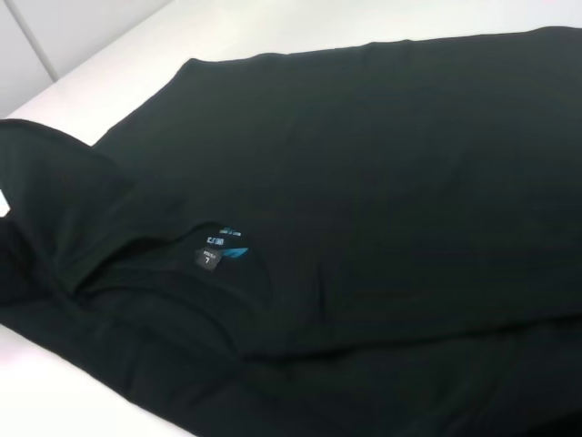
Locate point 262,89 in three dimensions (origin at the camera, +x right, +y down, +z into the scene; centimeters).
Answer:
(-3.5, -13.6, 57.6)

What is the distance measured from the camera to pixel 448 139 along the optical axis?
1.302ft

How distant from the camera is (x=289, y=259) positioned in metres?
0.348

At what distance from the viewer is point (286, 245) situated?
36.1 centimetres

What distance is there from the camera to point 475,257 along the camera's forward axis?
0.986ft

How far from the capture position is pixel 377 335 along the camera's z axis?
27.9 centimetres

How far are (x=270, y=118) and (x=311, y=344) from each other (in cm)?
28.0

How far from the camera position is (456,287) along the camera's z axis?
0.945 ft

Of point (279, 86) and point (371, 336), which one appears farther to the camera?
point (279, 86)

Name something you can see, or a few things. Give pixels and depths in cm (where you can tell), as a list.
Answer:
- neck label [219,250]: 37.9 cm
- loose sleeve [55,182]

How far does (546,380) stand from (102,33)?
904 mm

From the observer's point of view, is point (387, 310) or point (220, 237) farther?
point (220, 237)

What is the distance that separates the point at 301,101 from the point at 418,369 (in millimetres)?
329

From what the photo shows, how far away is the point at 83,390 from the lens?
315 mm

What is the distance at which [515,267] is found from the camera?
11.30 inches

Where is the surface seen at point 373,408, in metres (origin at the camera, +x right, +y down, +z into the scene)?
(0.034, 0.084, 0.248)

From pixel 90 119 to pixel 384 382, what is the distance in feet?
1.808
